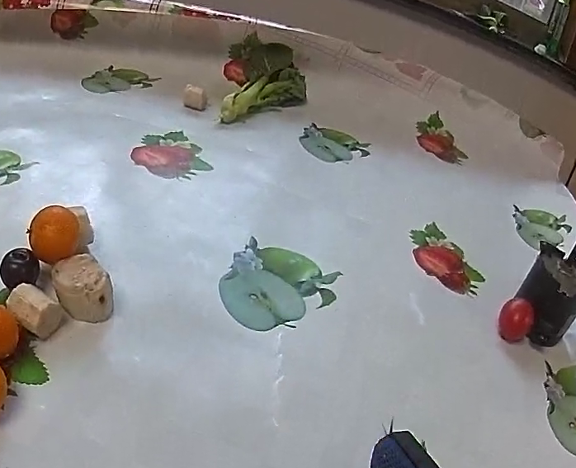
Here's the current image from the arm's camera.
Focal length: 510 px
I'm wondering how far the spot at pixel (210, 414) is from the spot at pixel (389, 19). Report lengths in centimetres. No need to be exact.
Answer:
Around 124cm, point to point.
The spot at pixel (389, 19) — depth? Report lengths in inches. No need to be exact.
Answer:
The camera is 49in from the spot at pixel (389, 19).
